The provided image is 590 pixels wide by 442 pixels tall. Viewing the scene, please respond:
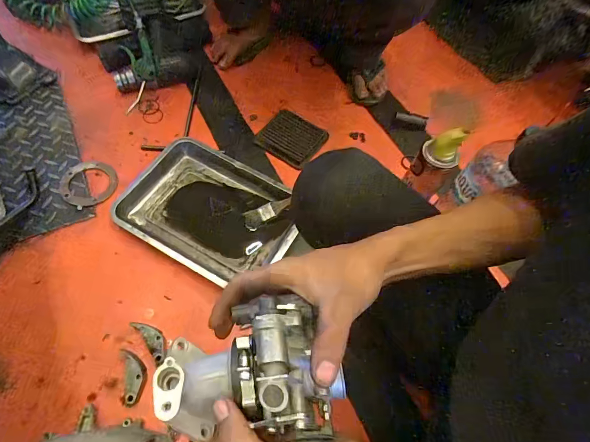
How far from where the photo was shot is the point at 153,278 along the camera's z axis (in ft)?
2.170

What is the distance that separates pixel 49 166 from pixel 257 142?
0.476m

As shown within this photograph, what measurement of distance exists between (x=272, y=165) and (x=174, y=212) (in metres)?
0.246

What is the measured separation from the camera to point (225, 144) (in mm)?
813

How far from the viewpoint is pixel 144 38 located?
2.861 feet

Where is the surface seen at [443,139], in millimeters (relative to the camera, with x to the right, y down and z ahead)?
(243, -134, 607)

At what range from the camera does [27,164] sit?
0.754 metres

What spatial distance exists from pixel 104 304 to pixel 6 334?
16.0cm

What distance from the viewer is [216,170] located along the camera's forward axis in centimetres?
77.8

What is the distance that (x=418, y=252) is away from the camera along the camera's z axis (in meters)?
0.315

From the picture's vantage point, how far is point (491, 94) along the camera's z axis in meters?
1.001

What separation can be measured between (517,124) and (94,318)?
115.6 centimetres

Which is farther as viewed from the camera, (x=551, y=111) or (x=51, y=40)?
(x=551, y=111)

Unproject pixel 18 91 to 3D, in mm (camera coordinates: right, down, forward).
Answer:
(-714, -335, 852)

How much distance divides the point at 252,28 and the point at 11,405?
0.952 meters

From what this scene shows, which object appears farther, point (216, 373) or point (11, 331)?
point (11, 331)

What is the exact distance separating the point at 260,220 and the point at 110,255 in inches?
12.14

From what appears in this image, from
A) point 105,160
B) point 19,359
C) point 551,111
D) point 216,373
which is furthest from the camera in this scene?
point 551,111

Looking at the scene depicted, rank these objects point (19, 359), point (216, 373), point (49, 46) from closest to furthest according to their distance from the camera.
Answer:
point (216, 373)
point (19, 359)
point (49, 46)

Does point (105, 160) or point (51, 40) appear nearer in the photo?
point (105, 160)

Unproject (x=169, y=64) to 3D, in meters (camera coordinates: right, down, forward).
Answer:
(-0.322, -0.402, 0.878)

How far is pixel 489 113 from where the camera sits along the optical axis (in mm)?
1009

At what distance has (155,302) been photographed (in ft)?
2.093
